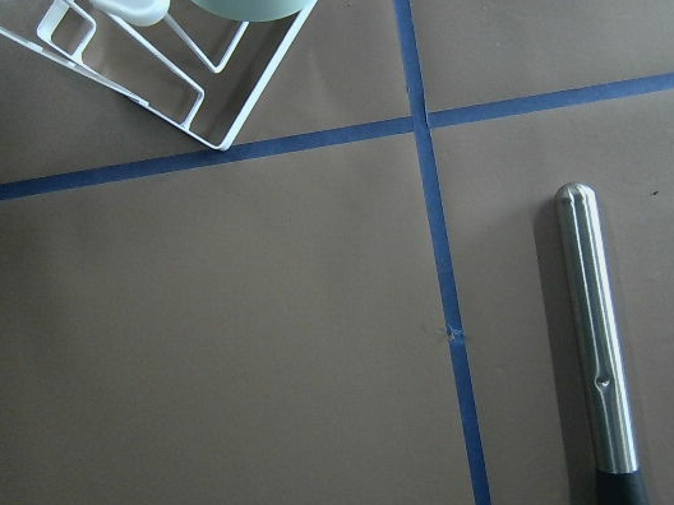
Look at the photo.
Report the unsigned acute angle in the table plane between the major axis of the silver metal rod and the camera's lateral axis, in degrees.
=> Approx. 81°
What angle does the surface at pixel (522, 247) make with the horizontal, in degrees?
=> Approx. 0°
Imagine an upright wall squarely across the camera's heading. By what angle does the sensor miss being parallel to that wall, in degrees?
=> Approx. 85°
